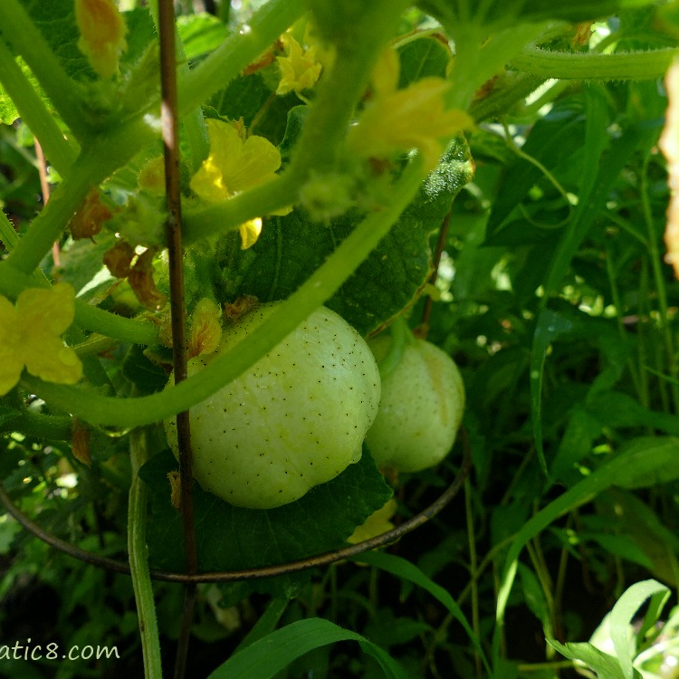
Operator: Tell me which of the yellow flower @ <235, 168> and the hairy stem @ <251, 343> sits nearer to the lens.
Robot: The hairy stem.
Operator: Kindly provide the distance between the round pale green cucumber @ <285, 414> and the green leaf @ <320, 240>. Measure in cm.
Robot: Approximately 7.4 cm.
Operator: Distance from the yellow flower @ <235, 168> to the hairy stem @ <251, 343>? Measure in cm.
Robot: Approximately 7.9 cm.
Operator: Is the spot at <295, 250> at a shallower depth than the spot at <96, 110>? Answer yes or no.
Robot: No.
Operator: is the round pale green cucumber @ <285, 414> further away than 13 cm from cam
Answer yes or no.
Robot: Yes.
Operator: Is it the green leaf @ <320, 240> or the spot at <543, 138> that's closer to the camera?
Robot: The green leaf @ <320, 240>.
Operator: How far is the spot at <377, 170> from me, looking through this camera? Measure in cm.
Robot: Approximately 22.1 cm.
